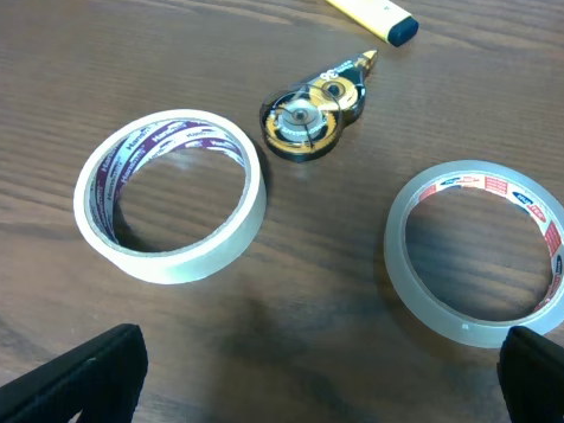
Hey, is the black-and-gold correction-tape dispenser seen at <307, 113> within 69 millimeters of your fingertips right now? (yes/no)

no

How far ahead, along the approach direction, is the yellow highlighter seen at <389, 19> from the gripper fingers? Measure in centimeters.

22.1 centimeters

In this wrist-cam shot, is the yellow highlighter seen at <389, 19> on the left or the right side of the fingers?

right

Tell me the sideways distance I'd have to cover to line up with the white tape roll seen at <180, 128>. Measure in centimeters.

left by 7.6 centimeters

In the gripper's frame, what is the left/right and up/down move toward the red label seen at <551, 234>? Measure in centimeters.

right by 11.7 centimeters, then down by 2.2 centimeters

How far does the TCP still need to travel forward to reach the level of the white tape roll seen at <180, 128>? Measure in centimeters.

14.0 centimeters

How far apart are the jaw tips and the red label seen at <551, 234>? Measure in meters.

0.152 meters

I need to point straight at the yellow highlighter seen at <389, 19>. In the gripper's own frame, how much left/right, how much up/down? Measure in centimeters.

right by 4.8 centimeters, then up by 7.4 centimeters

